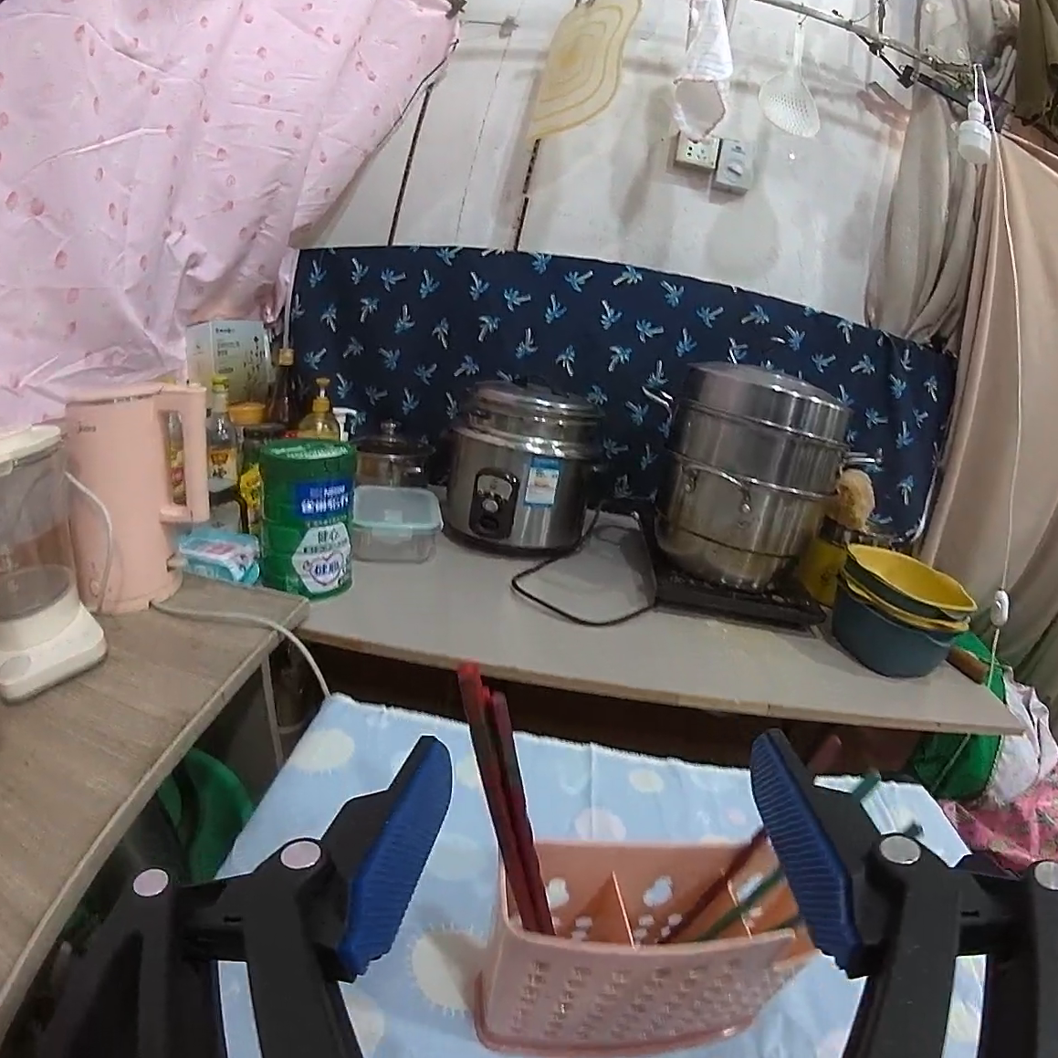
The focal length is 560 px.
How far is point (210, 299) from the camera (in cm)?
73.5
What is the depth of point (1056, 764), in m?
0.778
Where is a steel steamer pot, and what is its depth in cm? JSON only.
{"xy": [756, 445], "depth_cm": 74.1}
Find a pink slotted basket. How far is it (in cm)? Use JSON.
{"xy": [588, 989], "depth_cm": 21.7}
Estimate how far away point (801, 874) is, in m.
0.087
